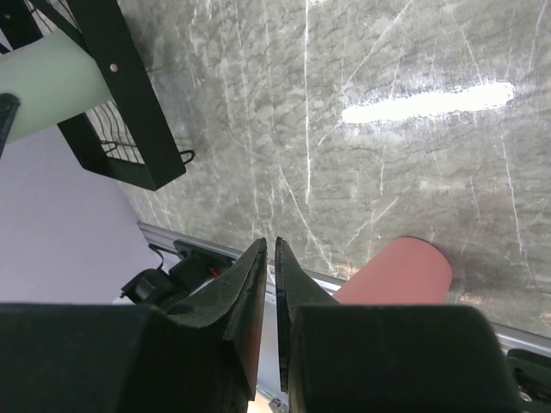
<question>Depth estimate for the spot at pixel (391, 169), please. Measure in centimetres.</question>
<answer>26.7 centimetres</answer>
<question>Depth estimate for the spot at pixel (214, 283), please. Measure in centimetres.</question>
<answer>9.5 centimetres</answer>
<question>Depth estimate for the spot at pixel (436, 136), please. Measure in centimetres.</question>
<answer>22.8 centimetres</answer>
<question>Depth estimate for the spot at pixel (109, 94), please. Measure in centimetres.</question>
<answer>39.2 centimetres</answer>
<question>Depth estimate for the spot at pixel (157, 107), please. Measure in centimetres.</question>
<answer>40.8 centimetres</answer>
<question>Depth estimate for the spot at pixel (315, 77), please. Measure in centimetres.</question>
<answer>26.7 centimetres</answer>
